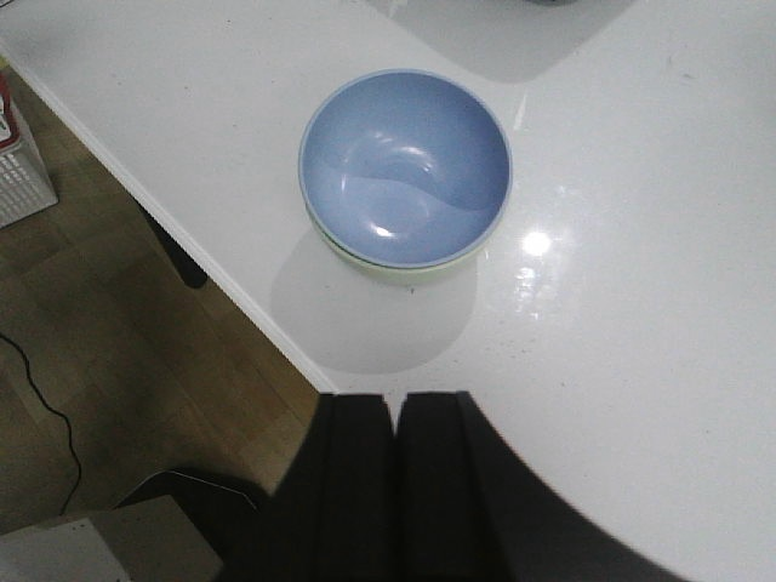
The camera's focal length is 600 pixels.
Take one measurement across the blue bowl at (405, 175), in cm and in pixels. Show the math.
Physical span ≈ 13.2 cm
Edges: (300, 169), (509, 169)
Span in the image = 509 - 300 = 209 px
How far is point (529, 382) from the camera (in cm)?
38.2
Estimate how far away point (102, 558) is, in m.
0.70
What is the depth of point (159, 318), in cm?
126.6
